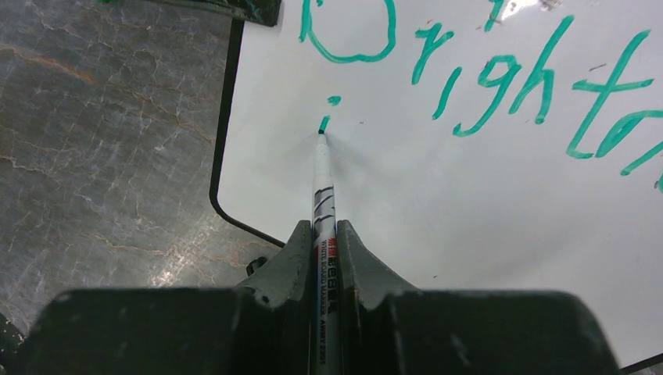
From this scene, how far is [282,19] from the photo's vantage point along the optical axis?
0.15m

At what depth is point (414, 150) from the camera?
0.17 meters

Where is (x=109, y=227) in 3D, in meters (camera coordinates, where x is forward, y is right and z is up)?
(0.257, -0.169, -0.030)

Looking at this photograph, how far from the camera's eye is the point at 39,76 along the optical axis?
0.27 m

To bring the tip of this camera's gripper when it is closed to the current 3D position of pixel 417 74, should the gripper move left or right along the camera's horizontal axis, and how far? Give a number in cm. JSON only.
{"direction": "right", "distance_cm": 4.0}

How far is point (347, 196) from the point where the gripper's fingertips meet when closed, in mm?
54

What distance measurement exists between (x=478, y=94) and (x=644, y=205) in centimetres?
9.5

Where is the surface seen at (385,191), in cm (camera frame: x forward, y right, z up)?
(19.1, 3.2, -0.1)

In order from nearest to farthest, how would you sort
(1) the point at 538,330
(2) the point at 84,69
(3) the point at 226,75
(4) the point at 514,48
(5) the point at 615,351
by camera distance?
(1) the point at 538,330 < (4) the point at 514,48 < (3) the point at 226,75 < (5) the point at 615,351 < (2) the point at 84,69

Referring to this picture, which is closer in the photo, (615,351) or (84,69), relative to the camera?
(615,351)

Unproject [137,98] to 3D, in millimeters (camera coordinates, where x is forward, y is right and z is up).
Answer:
(274, -157, 74)

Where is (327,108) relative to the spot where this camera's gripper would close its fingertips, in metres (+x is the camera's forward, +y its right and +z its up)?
(0.022, 0.000, 0.058)

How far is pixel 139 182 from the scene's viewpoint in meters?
0.26

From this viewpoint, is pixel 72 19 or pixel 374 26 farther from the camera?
pixel 72 19

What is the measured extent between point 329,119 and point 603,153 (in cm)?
12.6

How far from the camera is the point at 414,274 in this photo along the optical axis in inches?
8.71

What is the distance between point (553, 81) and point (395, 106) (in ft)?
0.21

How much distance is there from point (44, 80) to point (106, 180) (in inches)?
3.96

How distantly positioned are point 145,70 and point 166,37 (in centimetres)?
3.4

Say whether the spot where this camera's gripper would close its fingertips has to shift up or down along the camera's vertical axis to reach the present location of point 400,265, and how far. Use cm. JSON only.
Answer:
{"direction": "down", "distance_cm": 3.2}

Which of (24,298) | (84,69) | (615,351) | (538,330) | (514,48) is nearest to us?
(538,330)

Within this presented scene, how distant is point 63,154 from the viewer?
263 mm

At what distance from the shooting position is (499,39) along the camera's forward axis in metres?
0.13

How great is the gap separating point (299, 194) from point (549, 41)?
0.14 meters

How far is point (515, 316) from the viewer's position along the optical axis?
0.104 ft

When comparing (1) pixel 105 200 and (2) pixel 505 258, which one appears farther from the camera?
(1) pixel 105 200

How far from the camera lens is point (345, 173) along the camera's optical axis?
191mm
